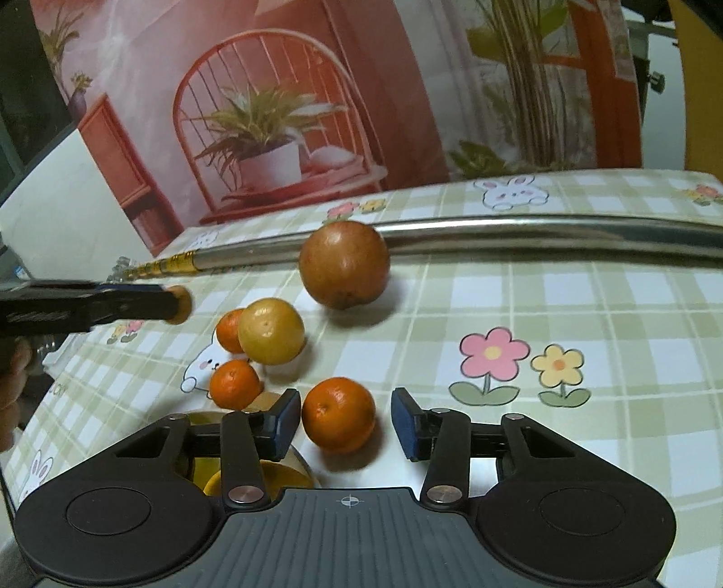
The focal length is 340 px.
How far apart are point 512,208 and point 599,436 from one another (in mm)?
233

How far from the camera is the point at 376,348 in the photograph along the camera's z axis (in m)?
0.22

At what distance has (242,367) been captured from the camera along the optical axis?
214mm

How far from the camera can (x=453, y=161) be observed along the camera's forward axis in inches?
21.23

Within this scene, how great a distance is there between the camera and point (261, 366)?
0.25 metres

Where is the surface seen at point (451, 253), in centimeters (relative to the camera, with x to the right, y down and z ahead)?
(8.4, -5.1, 26.4)

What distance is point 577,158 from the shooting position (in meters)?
0.44

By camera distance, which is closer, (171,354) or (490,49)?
(171,354)

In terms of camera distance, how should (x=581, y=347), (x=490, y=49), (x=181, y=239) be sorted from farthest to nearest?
(x=181, y=239) → (x=490, y=49) → (x=581, y=347)

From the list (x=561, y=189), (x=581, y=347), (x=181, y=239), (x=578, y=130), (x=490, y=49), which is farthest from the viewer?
(x=181, y=239)

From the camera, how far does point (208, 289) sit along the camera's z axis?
37.2 centimetres

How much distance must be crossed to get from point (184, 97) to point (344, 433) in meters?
0.72

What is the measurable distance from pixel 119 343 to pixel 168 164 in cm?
50.5

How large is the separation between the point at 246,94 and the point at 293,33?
15.4cm

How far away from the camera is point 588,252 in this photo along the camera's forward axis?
0.21 meters

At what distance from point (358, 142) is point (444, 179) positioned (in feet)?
0.56

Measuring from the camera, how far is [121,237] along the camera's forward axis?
107.4 cm

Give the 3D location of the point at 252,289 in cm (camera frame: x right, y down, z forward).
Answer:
(-9.8, -2.8, 33.6)

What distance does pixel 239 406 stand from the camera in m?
0.21

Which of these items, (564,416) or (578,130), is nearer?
(564,416)

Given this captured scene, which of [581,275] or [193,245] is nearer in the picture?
[581,275]

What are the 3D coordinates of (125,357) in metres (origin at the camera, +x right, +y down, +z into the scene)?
(-0.261, 0.049, 0.334)

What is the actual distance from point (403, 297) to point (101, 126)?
89.6 cm
